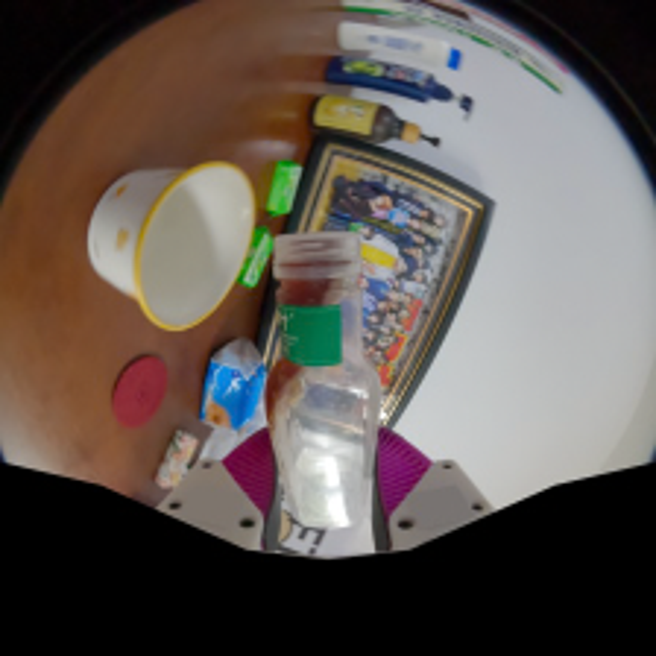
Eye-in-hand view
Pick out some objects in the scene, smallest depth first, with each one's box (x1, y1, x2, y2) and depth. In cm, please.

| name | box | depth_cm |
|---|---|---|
| white bucket | [88, 161, 255, 331] | 13.5 |
| red round coaster | [111, 357, 167, 428] | 20.4 |
| small patterned packet | [155, 430, 199, 489] | 29.4 |
| green small box | [266, 161, 302, 217] | 30.9 |
| green small box | [237, 225, 272, 290] | 32.7 |
| blue snack packet | [199, 340, 266, 430] | 35.3 |
| framed group photo | [258, 138, 495, 428] | 40.5 |

